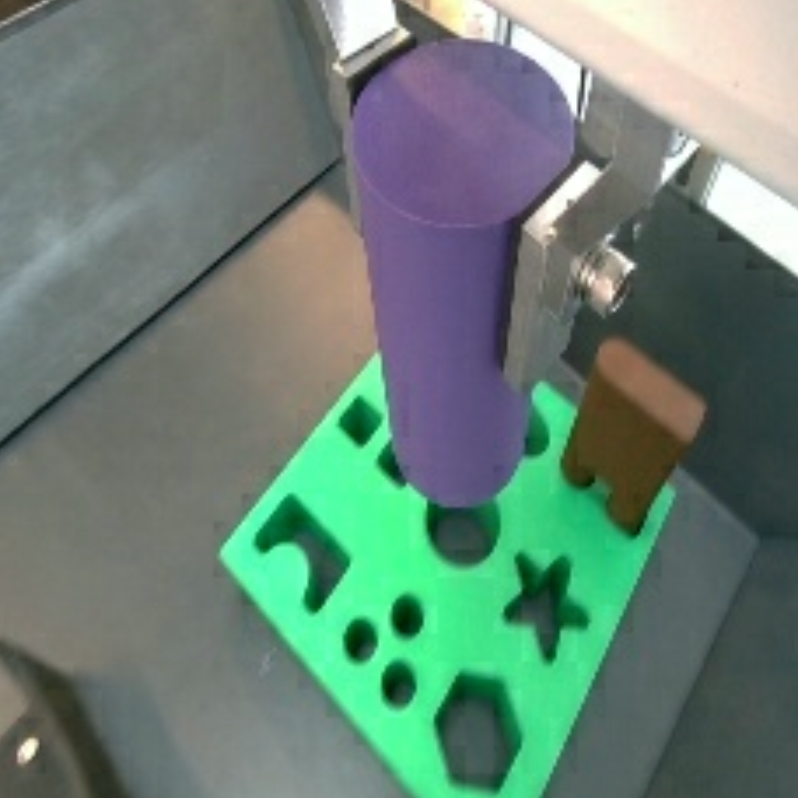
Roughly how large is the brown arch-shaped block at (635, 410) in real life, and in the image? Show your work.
True size ≈ 7.9 cm
Edge pixels: (594, 478), (662, 368)
Size in the image = sqrt((662 - 594)^2 + (478 - 368)^2) = 129 px
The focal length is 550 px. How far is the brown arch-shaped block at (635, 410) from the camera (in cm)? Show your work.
Depth = focal length * true size / size in the image = 550 * 7.9 / 129 = 33.7 cm
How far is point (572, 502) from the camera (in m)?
0.39
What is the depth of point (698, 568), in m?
0.42
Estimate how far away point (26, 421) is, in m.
0.46
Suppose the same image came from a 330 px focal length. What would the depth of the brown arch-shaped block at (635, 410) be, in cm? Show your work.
Depth = focal length * true size / size in the image = 330 * 7.9 / 129 = 20.2 cm
